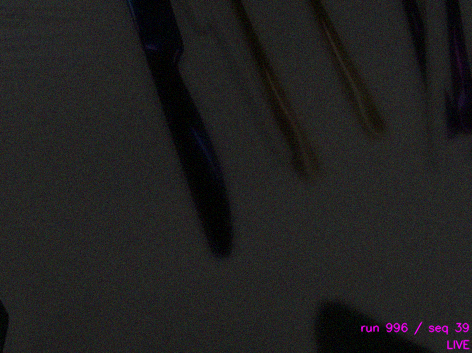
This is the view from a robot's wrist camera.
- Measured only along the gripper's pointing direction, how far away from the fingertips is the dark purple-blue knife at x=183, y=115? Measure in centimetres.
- 13.1 centimetres
